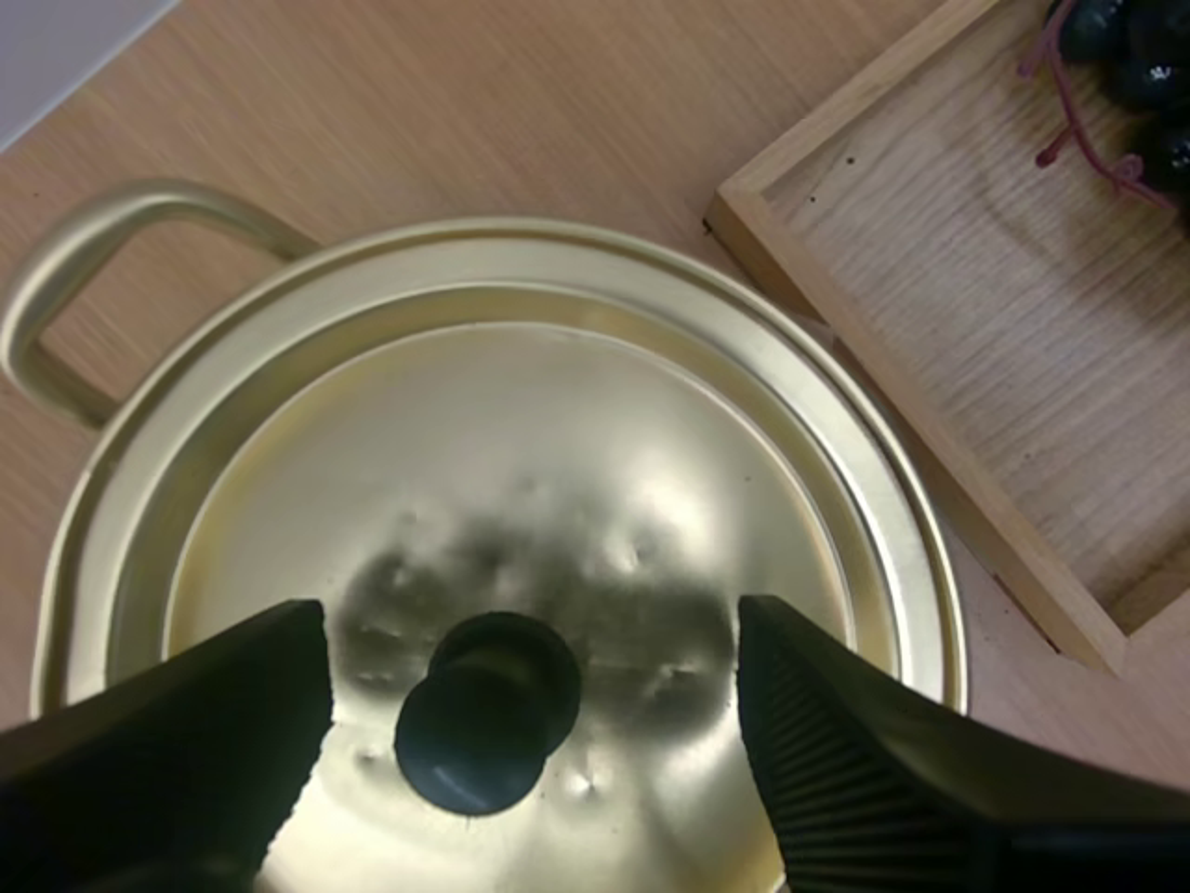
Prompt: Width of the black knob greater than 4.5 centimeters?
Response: nope

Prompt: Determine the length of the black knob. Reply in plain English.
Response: At full length, the black knob measures close to 3.3 centimeters.

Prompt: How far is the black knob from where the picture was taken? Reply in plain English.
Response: The black knob sits 10.6 centimeters from the camera.

